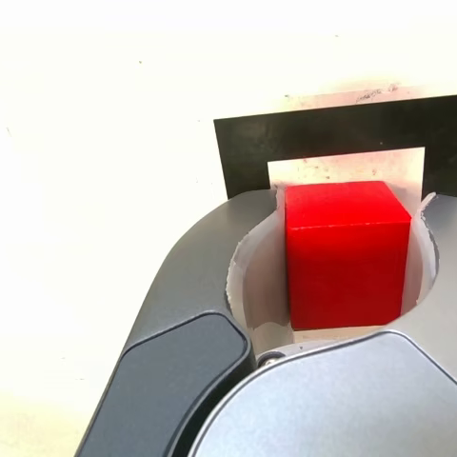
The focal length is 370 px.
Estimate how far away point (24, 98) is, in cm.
13.6
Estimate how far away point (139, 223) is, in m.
0.159
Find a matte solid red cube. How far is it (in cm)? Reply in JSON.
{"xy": [347, 228], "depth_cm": 10.9}
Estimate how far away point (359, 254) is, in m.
0.112
